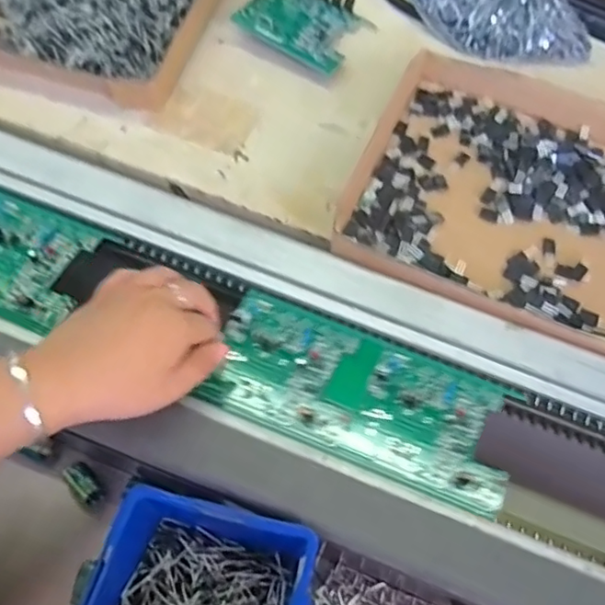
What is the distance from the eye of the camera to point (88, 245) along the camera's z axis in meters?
0.470

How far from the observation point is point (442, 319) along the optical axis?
41.7cm

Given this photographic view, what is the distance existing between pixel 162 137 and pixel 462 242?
0.281 meters

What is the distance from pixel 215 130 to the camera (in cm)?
53.6

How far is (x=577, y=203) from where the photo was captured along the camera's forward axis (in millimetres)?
484

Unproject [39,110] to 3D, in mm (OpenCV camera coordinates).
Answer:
(-235, -170, 558)

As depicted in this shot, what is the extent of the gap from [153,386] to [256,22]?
0.393 m

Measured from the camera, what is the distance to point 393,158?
503 mm

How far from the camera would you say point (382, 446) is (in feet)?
1.233

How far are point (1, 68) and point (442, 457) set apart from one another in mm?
528

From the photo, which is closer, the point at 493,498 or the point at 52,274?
the point at 493,498

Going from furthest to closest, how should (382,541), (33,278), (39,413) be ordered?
(33,278) > (382,541) > (39,413)

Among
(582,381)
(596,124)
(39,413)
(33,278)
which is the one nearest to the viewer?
(39,413)

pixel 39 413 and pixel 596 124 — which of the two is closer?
pixel 39 413

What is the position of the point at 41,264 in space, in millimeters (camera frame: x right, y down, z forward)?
(-193, -27, 454)

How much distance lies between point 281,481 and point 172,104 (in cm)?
36.0

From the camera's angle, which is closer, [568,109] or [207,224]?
[207,224]

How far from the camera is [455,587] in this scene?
32.8 centimetres

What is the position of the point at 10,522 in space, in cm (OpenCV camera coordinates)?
(-20.3, 15.5, 41.2)

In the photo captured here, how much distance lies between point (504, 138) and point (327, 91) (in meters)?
0.170

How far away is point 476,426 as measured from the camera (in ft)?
1.256

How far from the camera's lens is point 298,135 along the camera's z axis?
1.753ft

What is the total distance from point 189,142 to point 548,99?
32.7cm
